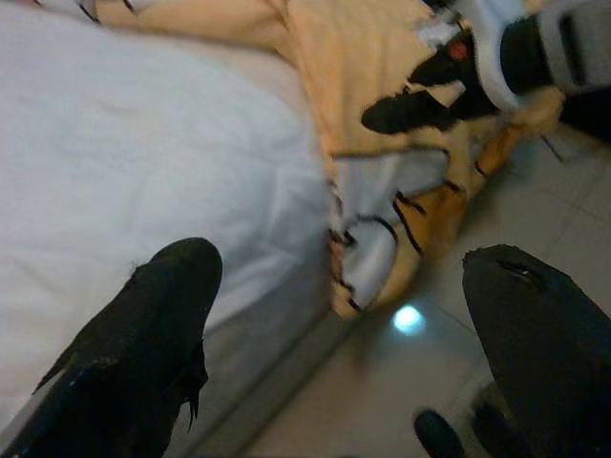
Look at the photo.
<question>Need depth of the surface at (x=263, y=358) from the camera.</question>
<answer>That's 521 mm.</answer>
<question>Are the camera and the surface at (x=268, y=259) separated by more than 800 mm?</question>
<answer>no</answer>
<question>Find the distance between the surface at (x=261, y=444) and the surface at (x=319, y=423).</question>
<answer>Best guess: 128 mm.</answer>
